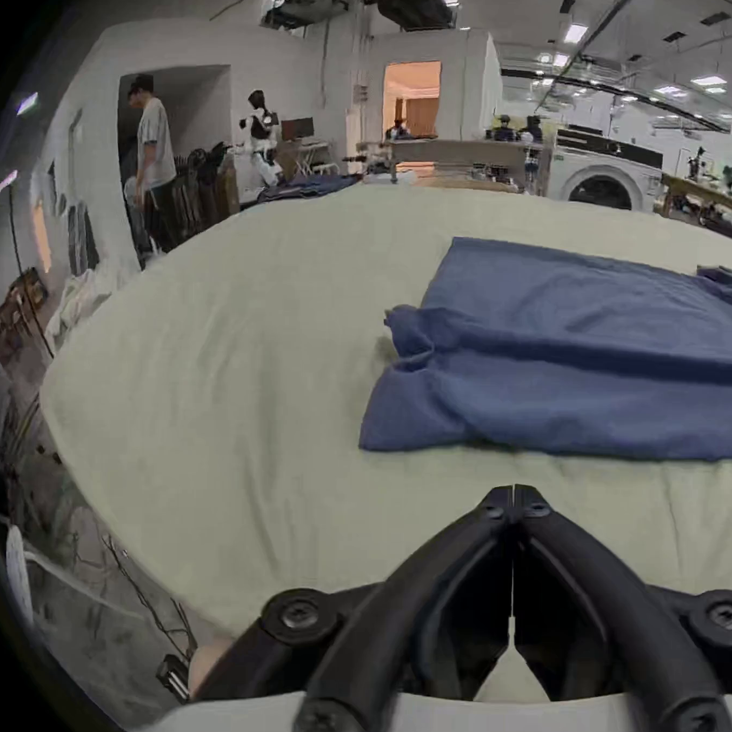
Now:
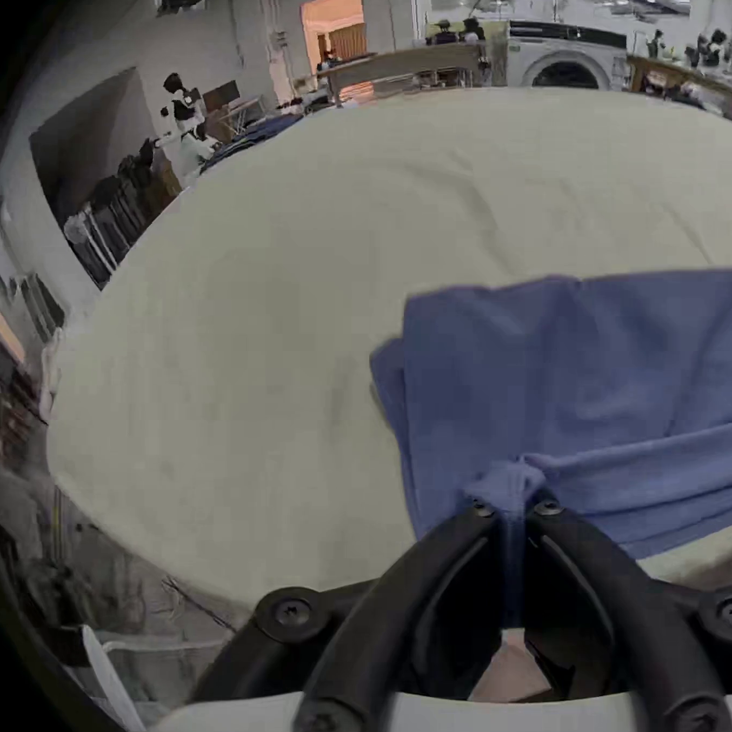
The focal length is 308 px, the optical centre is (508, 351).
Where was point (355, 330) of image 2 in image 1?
[309, 430]
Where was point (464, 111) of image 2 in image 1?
[488, 222]
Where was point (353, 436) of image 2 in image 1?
[281, 514]
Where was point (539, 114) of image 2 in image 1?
[554, 238]
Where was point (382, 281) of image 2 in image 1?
[344, 393]
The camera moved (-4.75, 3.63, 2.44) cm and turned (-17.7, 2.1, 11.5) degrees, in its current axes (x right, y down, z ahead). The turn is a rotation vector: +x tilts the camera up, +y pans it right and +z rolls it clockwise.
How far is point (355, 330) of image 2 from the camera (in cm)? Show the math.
Same point in image 1: (309, 430)
Lens distortion: too large to triangulate
Depth ≈ 16.0 cm
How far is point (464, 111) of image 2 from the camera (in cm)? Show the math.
Same point in image 1: (488, 222)
Lens distortion: too large to triangulate
Depth ≈ 46.2 cm
